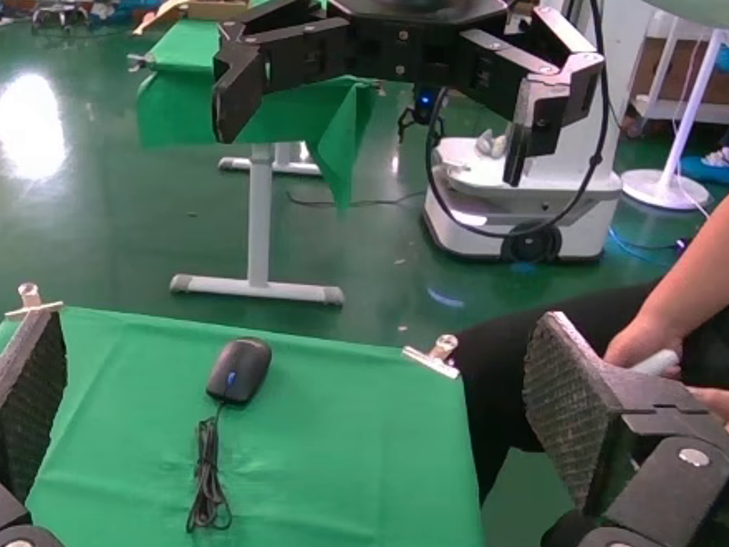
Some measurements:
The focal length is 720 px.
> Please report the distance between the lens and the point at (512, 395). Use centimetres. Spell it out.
ninety-four centimetres
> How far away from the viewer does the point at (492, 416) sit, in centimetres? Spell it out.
ninety-five centimetres
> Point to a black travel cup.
no black travel cup in view
